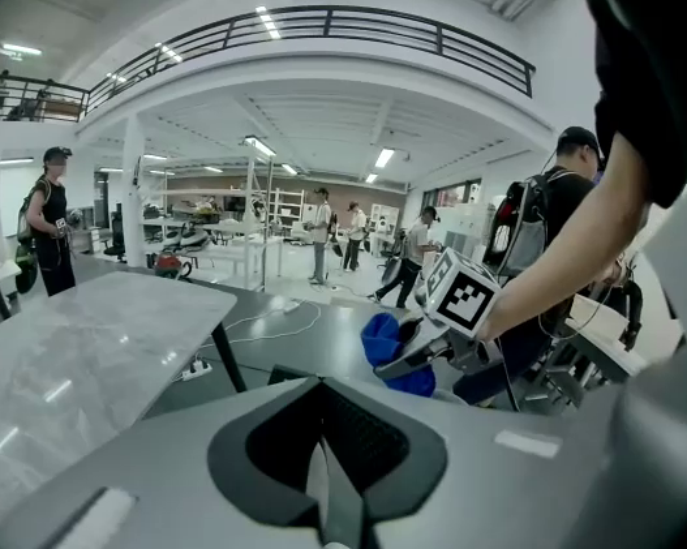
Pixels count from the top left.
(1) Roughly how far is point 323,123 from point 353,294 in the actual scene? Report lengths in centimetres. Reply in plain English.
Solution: The Euclidean distance from point 323,123 to point 353,294 measures 302.7 cm.
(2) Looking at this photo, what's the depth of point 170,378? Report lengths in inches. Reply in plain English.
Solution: From the viewpoint of this photo, point 170,378 is 8.8 in away.
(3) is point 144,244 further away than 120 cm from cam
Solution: Yes.
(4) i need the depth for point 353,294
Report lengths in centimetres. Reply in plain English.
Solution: The camera sees point 353,294 at a depth of 326.9 cm.
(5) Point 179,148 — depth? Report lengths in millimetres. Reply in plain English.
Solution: Point 179,148 has a depth from the camera of 3366 mm.
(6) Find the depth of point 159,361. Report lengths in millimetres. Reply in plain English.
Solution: In camera coordinates, point 159,361 has a depth of 243 mm.
